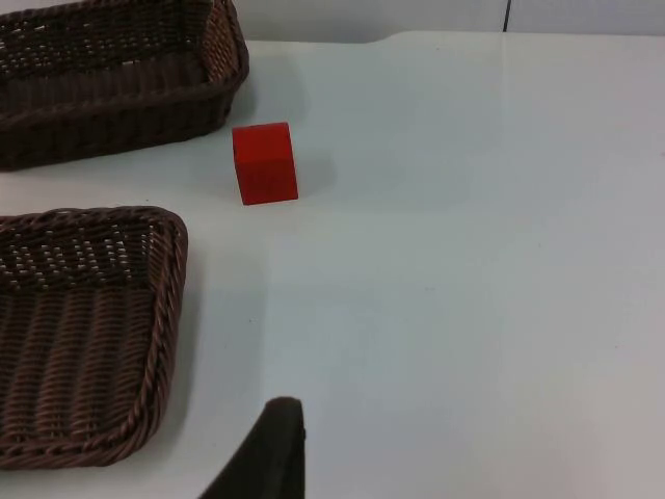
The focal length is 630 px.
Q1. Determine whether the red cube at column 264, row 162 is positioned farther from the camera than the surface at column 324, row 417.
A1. yes

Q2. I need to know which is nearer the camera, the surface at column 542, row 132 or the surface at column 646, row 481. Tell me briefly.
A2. The surface at column 646, row 481, by the look of it.

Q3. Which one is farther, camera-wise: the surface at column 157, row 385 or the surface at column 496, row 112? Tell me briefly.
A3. The surface at column 496, row 112, by depth.

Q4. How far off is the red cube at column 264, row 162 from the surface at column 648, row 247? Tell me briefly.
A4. Around 315 millimetres, point to point.

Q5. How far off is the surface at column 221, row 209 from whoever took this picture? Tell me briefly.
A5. 557 millimetres or so.

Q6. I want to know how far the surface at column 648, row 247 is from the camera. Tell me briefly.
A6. Around 504 millimetres.

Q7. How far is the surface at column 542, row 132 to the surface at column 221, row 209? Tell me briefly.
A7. Looks like 309 millimetres.

